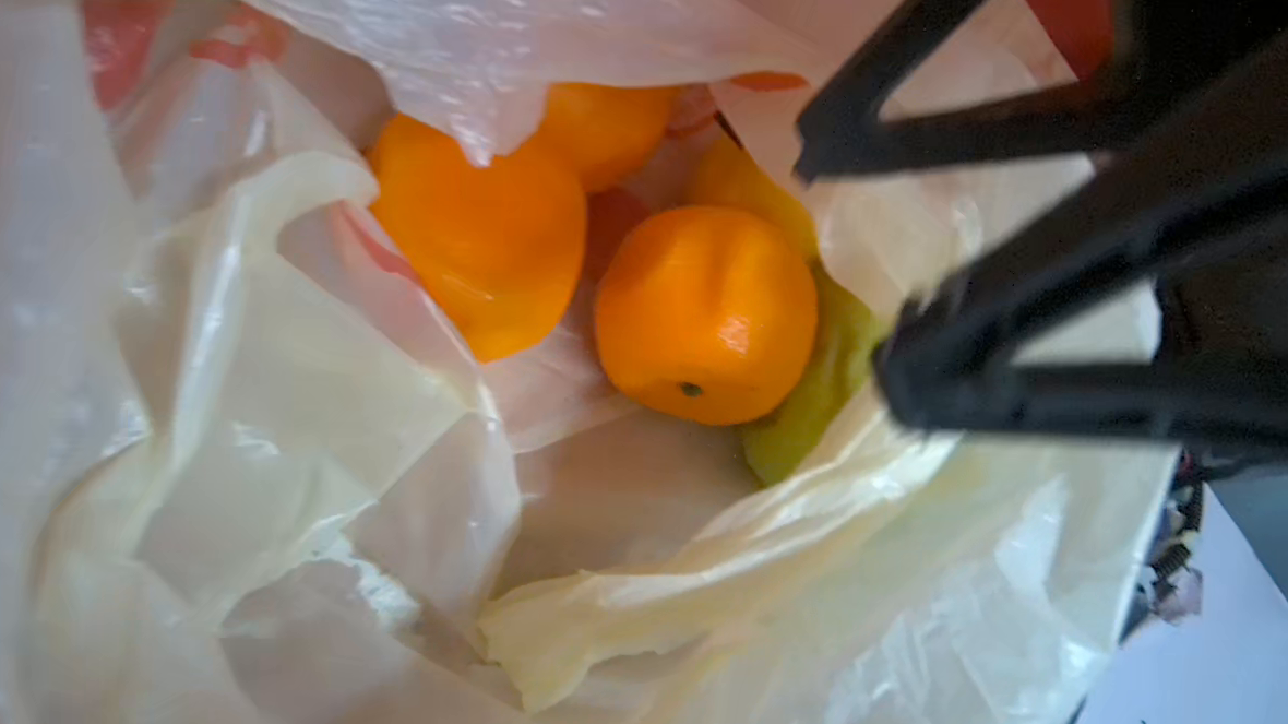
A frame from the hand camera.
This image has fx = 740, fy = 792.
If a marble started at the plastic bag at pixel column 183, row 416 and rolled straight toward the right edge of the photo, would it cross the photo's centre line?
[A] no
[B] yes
B
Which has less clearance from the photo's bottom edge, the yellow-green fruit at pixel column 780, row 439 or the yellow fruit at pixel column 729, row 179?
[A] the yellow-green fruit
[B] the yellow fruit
A
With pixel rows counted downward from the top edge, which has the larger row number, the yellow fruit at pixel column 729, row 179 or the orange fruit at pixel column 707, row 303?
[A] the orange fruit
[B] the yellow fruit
A
